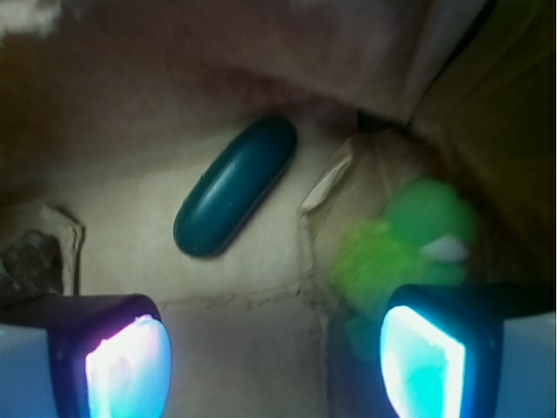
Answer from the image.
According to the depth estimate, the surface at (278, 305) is 12.7 centimeters from the camera.
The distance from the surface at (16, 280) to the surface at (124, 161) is 6.6 centimeters.
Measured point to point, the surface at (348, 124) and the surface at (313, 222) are 5.1 centimeters apart.
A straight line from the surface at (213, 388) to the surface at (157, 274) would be 5.6 centimeters long.
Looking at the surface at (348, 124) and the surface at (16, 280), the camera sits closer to the surface at (16, 280).
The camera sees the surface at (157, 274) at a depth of 12.8 centimeters.
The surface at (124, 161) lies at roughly 13.3 centimeters from the camera.
